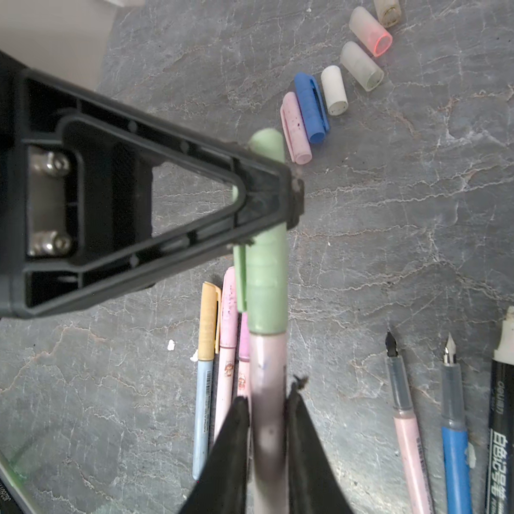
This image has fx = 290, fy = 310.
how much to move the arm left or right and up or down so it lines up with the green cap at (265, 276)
0.001m right, 0.043m up.
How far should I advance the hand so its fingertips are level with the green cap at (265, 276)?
0.011m.
